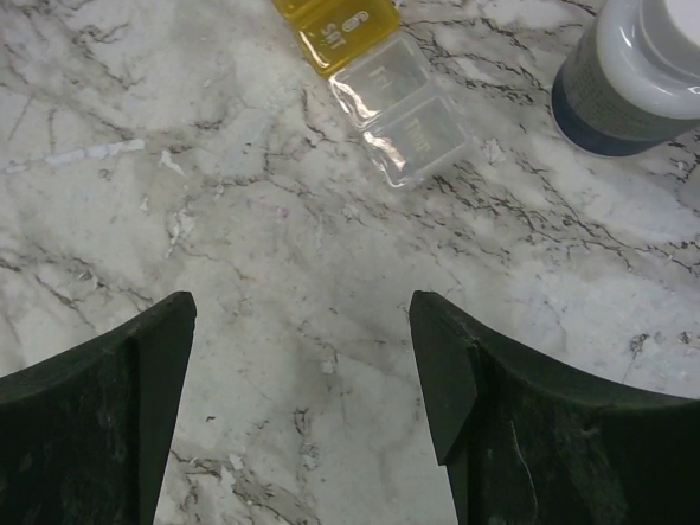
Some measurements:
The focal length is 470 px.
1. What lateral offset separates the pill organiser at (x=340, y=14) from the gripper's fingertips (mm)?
right 16 mm
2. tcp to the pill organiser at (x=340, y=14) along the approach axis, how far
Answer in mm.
about 117 mm
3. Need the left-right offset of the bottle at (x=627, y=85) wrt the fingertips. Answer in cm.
right 9.6 cm
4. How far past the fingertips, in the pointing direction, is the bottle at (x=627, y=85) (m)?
about 0.038 m
